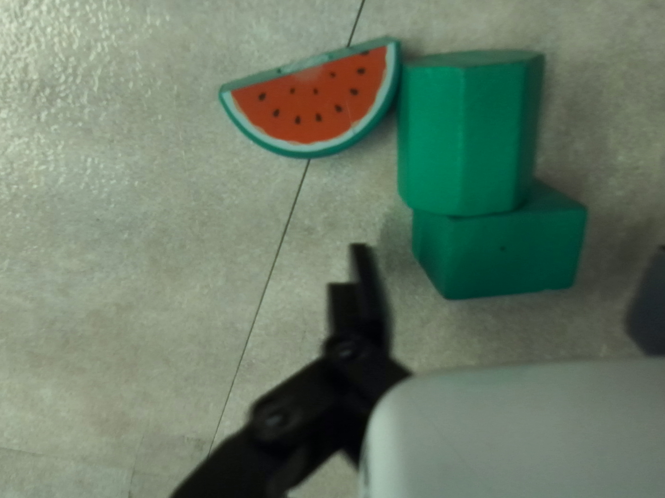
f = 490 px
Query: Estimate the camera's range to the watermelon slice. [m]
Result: Estimated at 0.138 m.
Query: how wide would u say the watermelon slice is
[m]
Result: Best guess: 0.027 m.
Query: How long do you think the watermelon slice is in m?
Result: Around 0.047 m long.
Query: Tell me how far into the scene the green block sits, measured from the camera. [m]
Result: Approximately 0.143 m.
